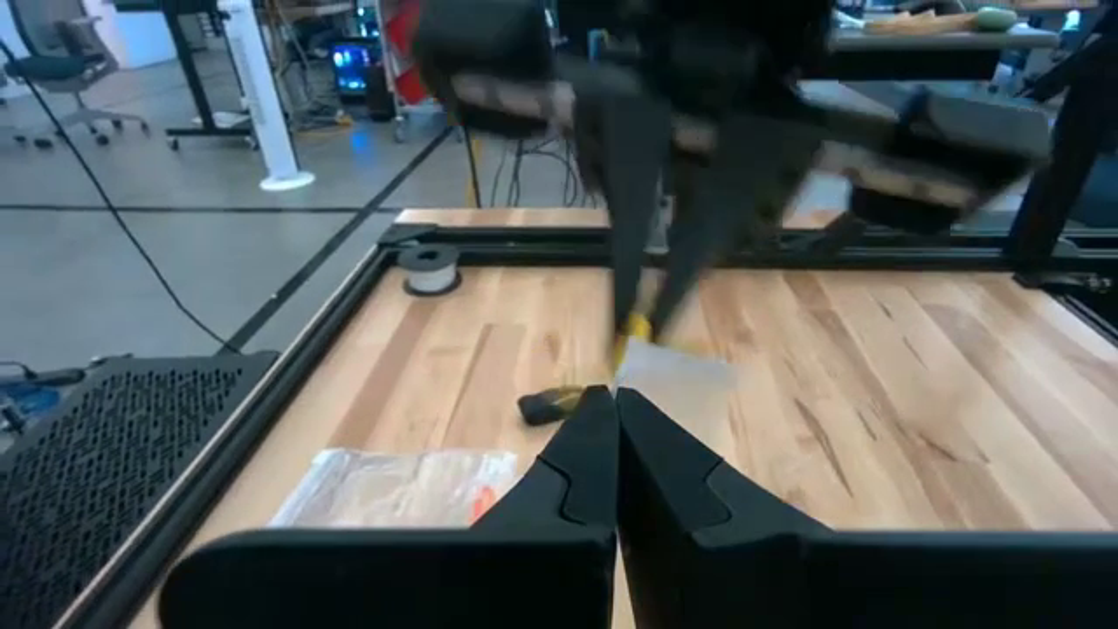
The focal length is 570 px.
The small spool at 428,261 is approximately 5.4 centimetres in width.
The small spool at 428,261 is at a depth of 62.7 centimetres.
